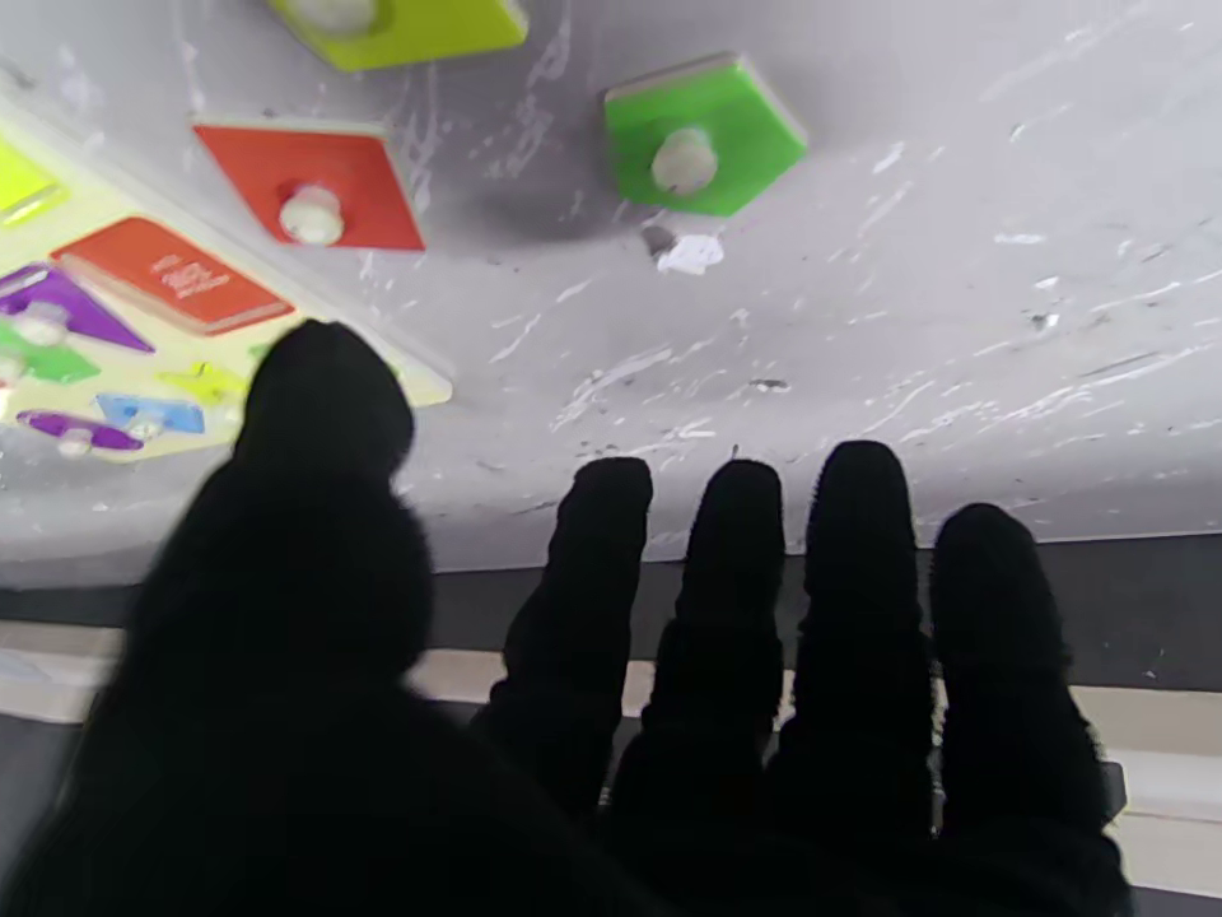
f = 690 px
will need to grip the green pentagon, how wide is it
~3.9 cm.
How far does the camera sit from the green pentagon?
~14.3 cm.
